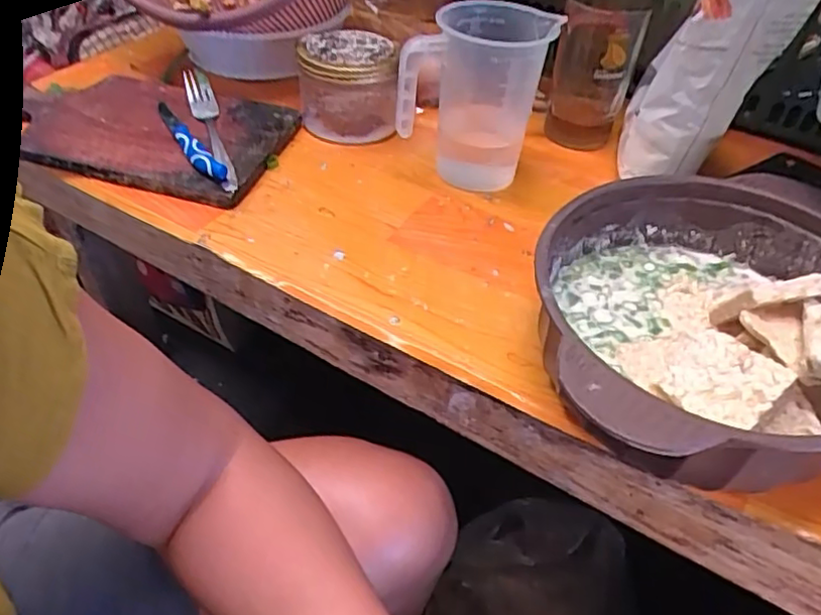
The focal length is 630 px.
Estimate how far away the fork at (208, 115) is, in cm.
56.4
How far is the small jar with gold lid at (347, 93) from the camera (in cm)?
59.6
